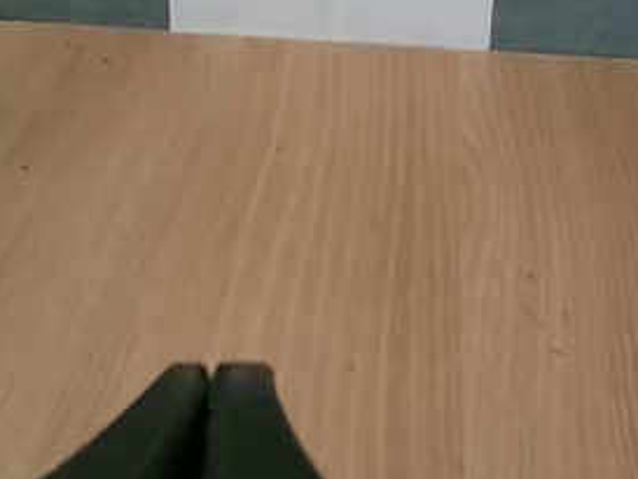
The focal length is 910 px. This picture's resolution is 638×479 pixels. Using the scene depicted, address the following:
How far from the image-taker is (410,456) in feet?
0.845

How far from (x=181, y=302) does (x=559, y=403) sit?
0.405 ft

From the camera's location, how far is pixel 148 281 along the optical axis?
1.015ft

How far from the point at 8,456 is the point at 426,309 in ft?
0.441

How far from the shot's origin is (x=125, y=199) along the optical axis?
0.343 meters

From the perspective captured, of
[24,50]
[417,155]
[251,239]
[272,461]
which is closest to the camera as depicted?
[272,461]

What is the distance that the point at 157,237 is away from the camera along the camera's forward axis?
327 mm

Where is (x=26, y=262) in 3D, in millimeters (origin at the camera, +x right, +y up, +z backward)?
(-101, -8, -315)

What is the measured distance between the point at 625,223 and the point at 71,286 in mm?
200

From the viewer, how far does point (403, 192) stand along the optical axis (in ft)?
1.143

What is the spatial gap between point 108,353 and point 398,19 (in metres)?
0.225

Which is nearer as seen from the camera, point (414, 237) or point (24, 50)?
point (414, 237)

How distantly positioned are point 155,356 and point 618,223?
0.174 m

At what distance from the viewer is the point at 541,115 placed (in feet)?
1.282

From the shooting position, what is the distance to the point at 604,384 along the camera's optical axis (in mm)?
277

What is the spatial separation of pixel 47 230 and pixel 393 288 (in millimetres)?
126

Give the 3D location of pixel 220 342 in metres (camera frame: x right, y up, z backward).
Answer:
(-0.031, -0.032, -0.290)

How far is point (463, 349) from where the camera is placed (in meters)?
0.287

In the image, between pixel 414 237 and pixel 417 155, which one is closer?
pixel 414 237

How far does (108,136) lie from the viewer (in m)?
0.373

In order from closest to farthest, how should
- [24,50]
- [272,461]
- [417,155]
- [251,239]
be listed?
[272,461] < [251,239] < [417,155] < [24,50]

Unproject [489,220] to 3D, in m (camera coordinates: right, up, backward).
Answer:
(0.063, 0.007, -0.336)

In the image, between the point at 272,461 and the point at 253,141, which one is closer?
the point at 272,461
